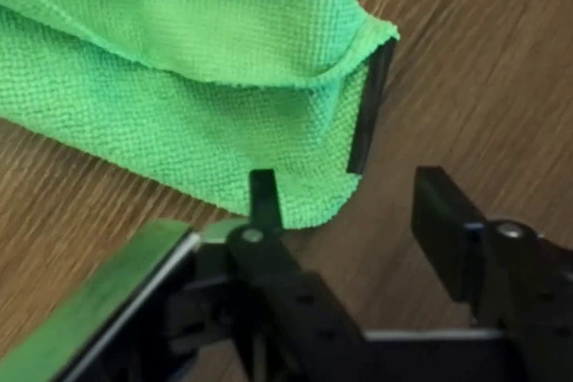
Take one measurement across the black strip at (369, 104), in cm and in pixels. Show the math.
Actual size ≈ 4.3 cm
Endpoints: (353, 173), (384, 43)
Size in the image = √((384 − 353)² + (173 − 43)²) = 134 px
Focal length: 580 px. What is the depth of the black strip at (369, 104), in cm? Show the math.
Depth = focal length × actual size ÷ size in the image = 580 × 4.3 ÷ 134 = 18.6 cm
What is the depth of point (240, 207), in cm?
18.9
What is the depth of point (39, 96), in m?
0.163
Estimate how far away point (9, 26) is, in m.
0.160
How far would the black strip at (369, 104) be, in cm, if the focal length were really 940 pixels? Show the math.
Depth = focal length × actual size ÷ size in the image = 940 × 4.3 ÷ 134 = 30.2 cm
